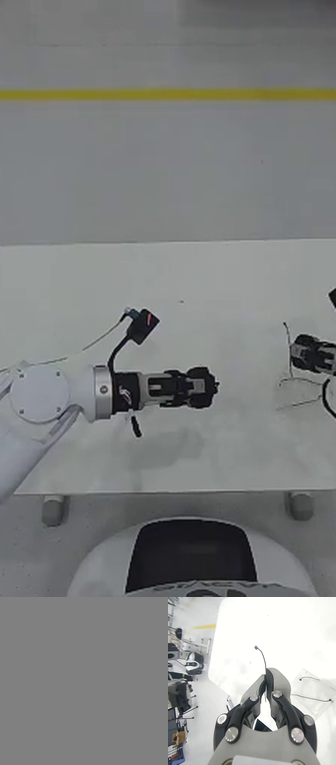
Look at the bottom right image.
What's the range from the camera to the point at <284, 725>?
Around 70 mm.

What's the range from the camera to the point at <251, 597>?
Around 369 mm.

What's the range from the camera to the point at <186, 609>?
Around 4143 mm.

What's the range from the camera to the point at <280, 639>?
Around 271 mm.

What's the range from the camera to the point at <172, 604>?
Around 4593 mm.

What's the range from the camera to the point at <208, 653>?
Around 2625 mm.

